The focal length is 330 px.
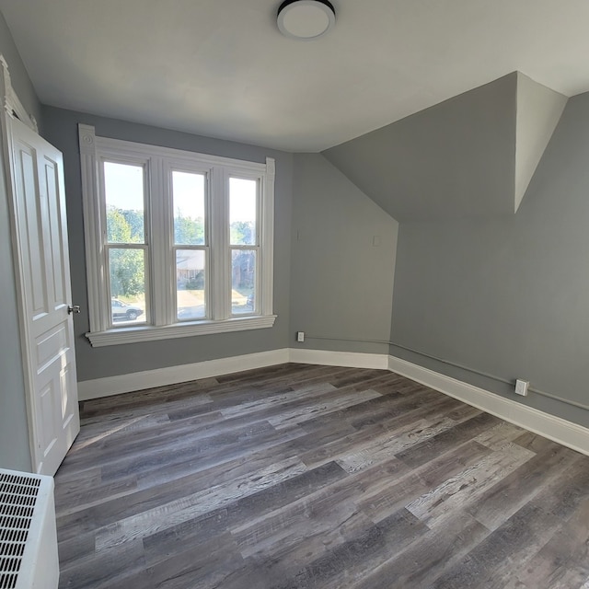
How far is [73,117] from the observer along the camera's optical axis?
270 centimetres

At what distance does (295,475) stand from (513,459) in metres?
1.52

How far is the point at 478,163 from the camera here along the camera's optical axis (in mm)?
2590

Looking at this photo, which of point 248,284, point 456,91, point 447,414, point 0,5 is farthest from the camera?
point 248,284

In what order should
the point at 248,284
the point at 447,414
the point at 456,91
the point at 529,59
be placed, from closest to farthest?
the point at 529,59 → the point at 456,91 → the point at 447,414 → the point at 248,284

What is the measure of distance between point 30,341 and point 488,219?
3.43 metres

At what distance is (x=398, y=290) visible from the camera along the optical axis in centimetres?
383

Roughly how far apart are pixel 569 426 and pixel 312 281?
2.61 metres

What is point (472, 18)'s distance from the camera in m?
1.54

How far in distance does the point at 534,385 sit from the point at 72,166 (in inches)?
164

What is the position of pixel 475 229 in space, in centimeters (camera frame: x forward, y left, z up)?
(302, -165, 59)

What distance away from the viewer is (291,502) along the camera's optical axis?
1871 mm

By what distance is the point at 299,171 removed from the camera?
3.79m

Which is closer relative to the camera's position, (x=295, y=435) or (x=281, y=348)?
(x=295, y=435)

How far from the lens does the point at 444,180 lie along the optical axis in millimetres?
2908

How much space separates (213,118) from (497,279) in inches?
111

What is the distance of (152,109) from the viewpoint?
8.75 ft

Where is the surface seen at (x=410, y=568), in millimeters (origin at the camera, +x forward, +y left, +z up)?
(1506, -529, -1245)

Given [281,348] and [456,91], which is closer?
[456,91]

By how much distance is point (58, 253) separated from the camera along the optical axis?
2.17 meters

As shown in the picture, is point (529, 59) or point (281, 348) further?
point (281, 348)

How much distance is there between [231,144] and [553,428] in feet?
12.4

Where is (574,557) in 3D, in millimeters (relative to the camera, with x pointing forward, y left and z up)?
(1578, -1335, -1252)
